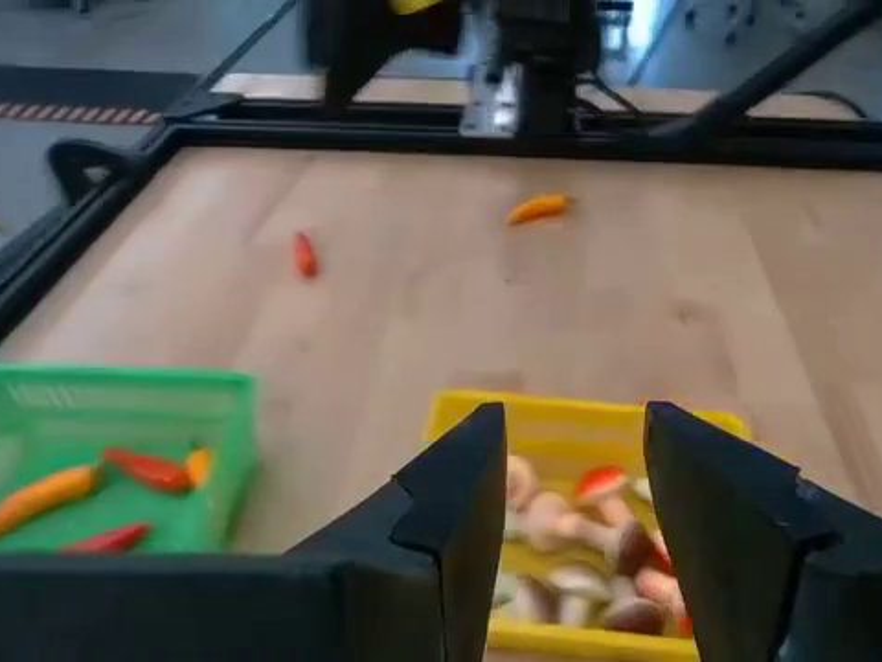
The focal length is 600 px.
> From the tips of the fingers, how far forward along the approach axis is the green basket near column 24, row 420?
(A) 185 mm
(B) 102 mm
A
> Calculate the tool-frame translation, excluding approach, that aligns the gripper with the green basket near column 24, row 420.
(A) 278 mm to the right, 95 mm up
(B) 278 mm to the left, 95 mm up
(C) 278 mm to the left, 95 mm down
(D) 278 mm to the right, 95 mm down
C
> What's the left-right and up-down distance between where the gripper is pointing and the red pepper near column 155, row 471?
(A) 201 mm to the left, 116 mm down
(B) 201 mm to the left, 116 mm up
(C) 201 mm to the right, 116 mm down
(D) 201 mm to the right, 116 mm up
A
